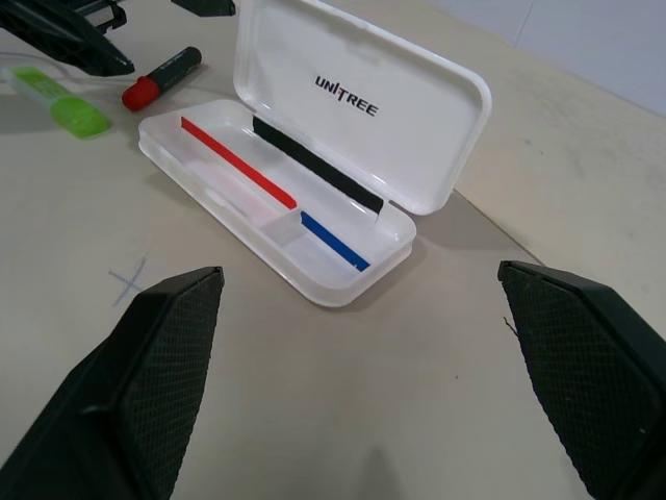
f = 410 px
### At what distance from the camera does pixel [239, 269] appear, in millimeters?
about 235 mm

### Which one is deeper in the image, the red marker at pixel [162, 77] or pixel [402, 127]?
the red marker at pixel [162, 77]

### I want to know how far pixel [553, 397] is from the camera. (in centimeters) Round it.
about 8 cm

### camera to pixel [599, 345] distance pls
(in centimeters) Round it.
about 7 cm

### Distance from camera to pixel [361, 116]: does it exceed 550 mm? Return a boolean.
false

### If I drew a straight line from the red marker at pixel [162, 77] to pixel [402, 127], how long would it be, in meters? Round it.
about 0.22 m

